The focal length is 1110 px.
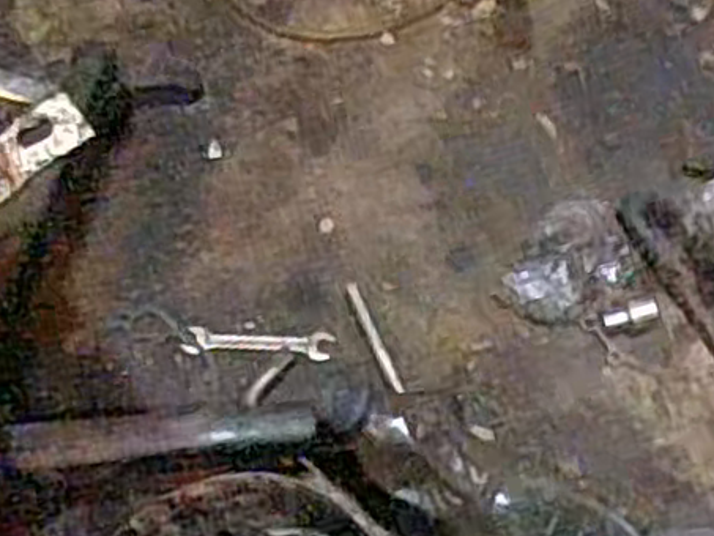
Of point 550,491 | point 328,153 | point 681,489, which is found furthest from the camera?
point 328,153

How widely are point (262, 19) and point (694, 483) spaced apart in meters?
0.489

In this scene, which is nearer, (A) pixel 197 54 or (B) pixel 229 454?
(B) pixel 229 454

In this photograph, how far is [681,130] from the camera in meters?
0.862

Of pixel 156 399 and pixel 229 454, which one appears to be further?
pixel 156 399

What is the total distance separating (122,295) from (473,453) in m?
0.291

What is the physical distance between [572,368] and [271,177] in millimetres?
265

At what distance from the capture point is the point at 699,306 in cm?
78.2

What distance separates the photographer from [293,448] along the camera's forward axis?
677 mm

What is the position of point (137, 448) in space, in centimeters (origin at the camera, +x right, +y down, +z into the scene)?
(-12.6, 10.4, 64.4)

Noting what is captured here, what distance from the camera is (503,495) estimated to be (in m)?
0.643

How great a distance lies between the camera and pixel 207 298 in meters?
0.797

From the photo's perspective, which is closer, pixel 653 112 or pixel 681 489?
pixel 681 489

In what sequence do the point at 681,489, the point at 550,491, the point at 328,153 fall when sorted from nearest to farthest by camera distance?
1. the point at 550,491
2. the point at 681,489
3. the point at 328,153

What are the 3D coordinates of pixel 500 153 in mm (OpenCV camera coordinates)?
(110, -88, 850)

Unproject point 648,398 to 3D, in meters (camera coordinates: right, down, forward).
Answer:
(0.200, 0.089, 0.767)

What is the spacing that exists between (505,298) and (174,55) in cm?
33.4

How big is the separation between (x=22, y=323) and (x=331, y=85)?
30.1cm

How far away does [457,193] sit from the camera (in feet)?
2.742

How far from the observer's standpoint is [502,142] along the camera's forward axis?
0.855 m

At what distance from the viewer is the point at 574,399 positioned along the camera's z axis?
76.9cm

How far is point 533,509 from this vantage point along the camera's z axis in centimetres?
64.7

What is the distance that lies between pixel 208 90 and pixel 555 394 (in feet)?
1.179
